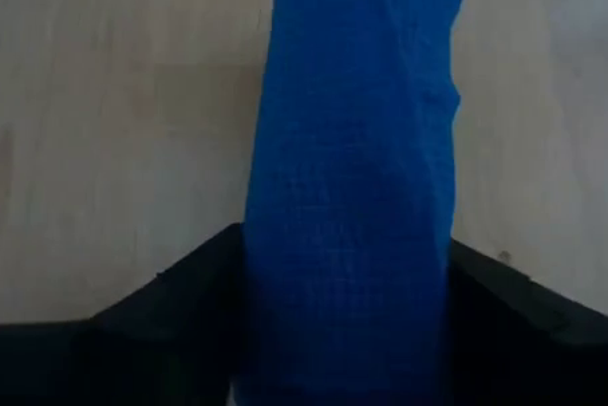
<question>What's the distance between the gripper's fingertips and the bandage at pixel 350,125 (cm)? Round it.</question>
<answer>4 cm</answer>
